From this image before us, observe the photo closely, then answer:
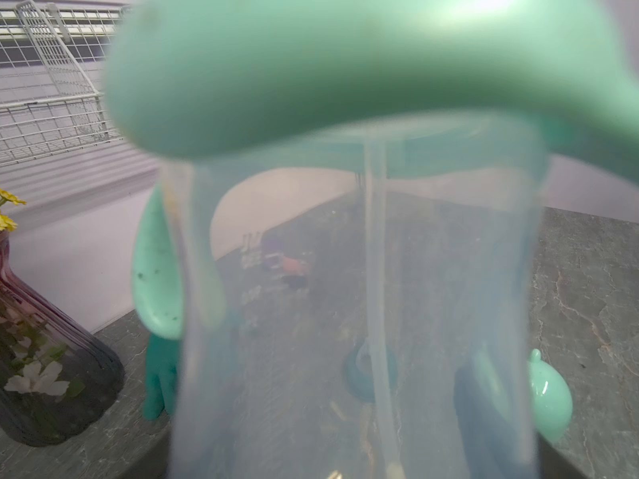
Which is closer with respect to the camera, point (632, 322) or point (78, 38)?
point (632, 322)

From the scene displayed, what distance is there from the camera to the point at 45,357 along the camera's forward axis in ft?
1.00

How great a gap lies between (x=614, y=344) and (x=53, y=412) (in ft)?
2.13

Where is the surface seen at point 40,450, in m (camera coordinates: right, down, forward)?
(-0.303, 0.217, 0.328)

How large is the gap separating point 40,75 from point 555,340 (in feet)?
2.47

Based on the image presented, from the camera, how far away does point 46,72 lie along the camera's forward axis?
401 millimetres

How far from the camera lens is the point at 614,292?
14.00 inches

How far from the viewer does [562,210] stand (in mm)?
541

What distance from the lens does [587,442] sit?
23.2 centimetres

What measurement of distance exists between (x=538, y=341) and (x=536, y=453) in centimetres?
35.5

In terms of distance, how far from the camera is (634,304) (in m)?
0.34

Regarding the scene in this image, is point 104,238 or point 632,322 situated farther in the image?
point 104,238

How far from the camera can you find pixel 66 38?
39.7 cm

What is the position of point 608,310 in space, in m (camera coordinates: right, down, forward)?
(0.399, 0.092, 0.336)

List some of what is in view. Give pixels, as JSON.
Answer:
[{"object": "thin white straw", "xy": [373, 270]}]

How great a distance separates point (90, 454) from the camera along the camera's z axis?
1.032 ft

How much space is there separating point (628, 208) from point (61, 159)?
103.7 centimetres
